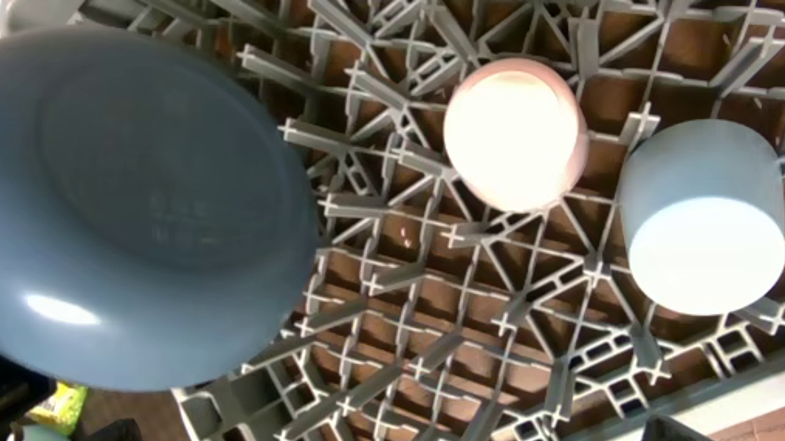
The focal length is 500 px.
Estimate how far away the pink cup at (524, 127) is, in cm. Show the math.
True size ≈ 6.0 cm
Opposite edges: (466, 186), (567, 85)
Size in the image = √((567 - 466)² + (186 - 85)²) = 143 px
Depth = focal length · true size / size in the image = 500 · 6.0 / 143 = 21.0 cm
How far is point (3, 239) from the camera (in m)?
0.195
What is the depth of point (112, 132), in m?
0.230
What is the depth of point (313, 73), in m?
0.371
